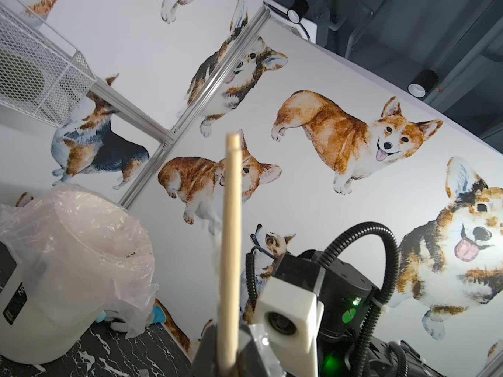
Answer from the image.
what depth is the tan stick at
In inches, please.
3.4
Compute the x-y correction (end-effector frame, no approach) needed to point the gripper at the tan stick. In inches, please. Count right and down as positive.
-0.1, -0.4
